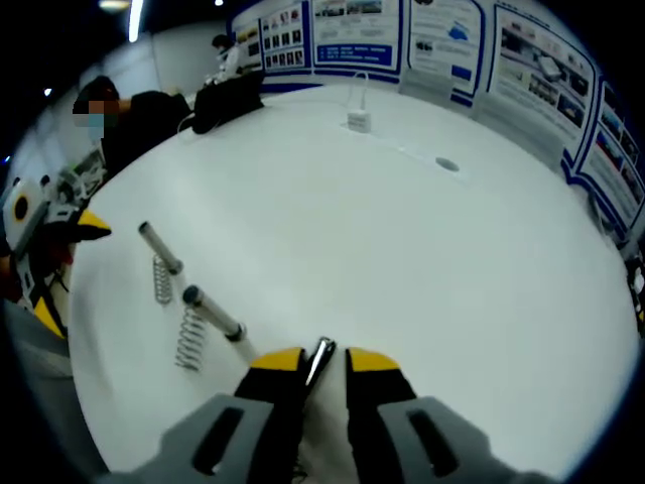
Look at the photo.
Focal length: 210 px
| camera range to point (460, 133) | 0.398 m. |
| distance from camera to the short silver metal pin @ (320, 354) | 0.114 m. |
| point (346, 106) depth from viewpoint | 0.477 m. |
